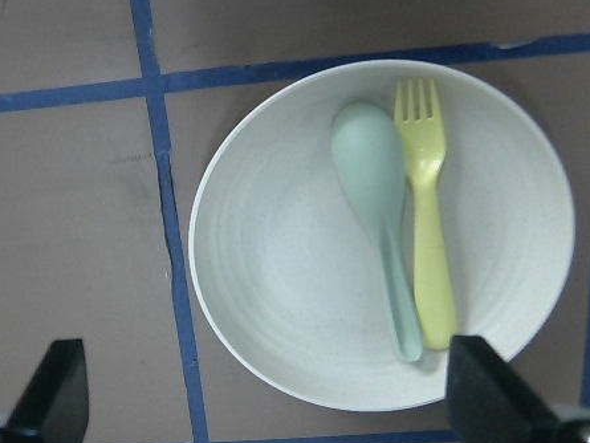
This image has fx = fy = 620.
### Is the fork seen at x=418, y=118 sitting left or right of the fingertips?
Hmm, right.

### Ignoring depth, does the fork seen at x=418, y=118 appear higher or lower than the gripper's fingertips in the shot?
The fork seen at x=418, y=118 is higher in the shot.

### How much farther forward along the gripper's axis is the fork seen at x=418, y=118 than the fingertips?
I'd say 0.162 metres.

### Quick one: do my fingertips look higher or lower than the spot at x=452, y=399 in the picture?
The fingertips are higher in the picture.

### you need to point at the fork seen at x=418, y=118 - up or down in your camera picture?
Up, as the camera sees it.

